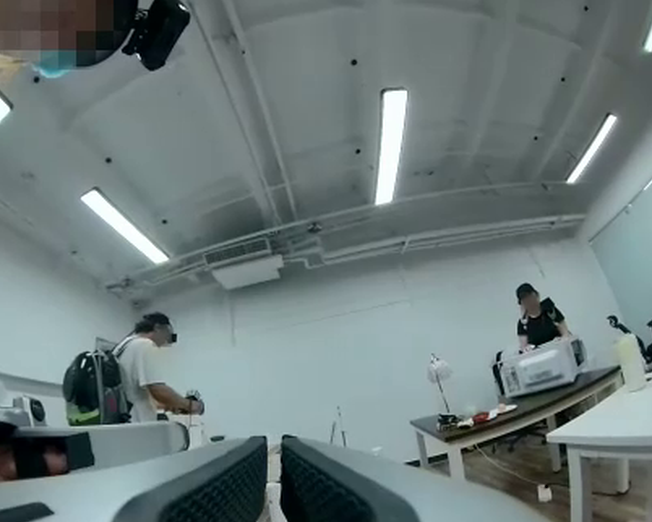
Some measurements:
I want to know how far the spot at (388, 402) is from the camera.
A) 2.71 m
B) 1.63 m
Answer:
A
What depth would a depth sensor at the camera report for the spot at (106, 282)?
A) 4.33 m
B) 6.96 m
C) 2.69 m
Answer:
C
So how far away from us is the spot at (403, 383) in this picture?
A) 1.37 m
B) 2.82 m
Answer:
B
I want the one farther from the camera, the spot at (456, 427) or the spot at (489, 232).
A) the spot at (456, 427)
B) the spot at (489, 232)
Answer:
B
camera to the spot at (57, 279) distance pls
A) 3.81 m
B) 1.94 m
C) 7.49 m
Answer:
B
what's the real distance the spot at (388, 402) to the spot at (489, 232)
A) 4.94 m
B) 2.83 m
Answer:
B
